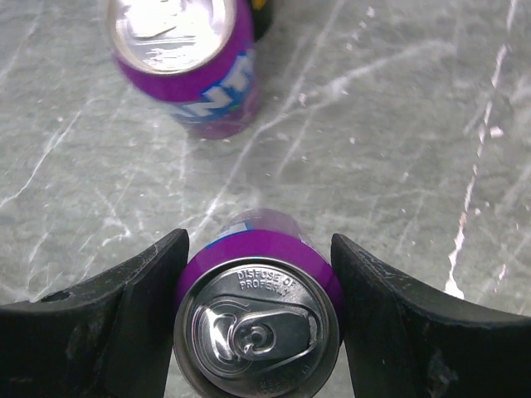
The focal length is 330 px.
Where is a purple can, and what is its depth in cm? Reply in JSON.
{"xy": [185, 51], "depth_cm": 13.1}
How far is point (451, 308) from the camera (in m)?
0.070
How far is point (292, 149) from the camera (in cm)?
24.3
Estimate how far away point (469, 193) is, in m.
0.237
